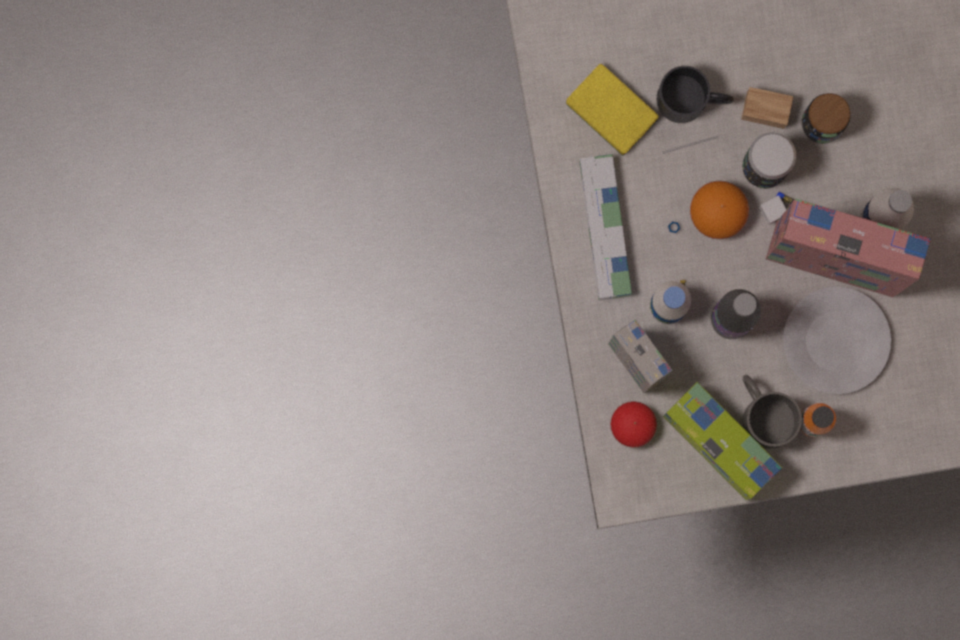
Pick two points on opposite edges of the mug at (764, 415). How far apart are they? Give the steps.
Real size ≈ 7.3 cm
Edge pixels: (753, 438), (776, 392)
Size in pixels = √((776 − 753)² + (438 − 392)²) = 51 px
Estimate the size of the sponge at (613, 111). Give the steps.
Real size ≈ 11.4 cm
Edge pixels: (582, 82), (641, 136)
Size in pixels = √((641 − 582)² + (136 − 82)²) = 80 px
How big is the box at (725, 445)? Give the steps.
Real size ≈ 16.7 cm
Edge pixels: (679, 399), (764, 484)
Size in pixels = √((764 − 679)² + (484 − 399)²) = 120 px
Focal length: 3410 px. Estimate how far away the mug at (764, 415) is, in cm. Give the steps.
Depth = focal length × real size ÷ size in pixels = 3410 × 7.3 ÷ 51 = 488.1 cm
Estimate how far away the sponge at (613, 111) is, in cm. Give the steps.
Depth = focal length × real size ÷ size in pixels = 3410 × 11.4 ÷ 80 = 485.9 cm
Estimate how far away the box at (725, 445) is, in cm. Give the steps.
Depth = focal length × real size ÷ size in pixels = 3410 × 16.7 ÷ 120 = 474.6 cm
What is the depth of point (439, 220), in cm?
561.8
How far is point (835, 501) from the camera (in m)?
5.583
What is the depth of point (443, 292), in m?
5.608
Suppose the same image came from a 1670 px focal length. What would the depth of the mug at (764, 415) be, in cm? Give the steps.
Depth = focal length × real size ÷ size in pixels = 1670 × 7.3 ÷ 51 = 239.0 cm
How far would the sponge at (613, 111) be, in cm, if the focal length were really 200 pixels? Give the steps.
Depth = focal length × real size ÷ size in pixels = 200 × 11.4 ÷ 80 = 28.5 cm
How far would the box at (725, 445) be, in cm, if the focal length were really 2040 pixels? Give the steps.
Depth = focal length × real size ÷ size in pixels = 2040 × 16.7 ÷ 120 = 283.9 cm
